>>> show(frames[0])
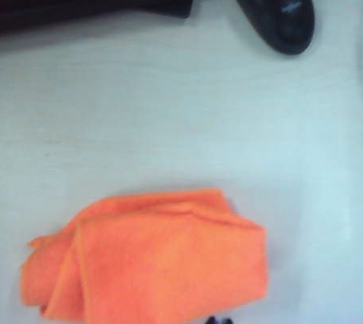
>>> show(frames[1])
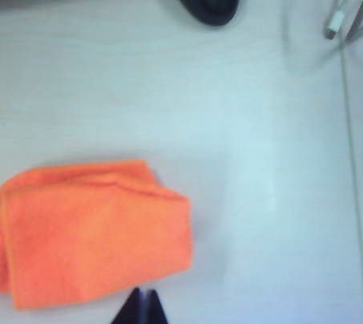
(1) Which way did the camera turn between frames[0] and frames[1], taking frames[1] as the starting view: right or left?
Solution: left
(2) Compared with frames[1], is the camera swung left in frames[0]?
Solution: yes
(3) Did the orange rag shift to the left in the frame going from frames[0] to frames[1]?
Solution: yes
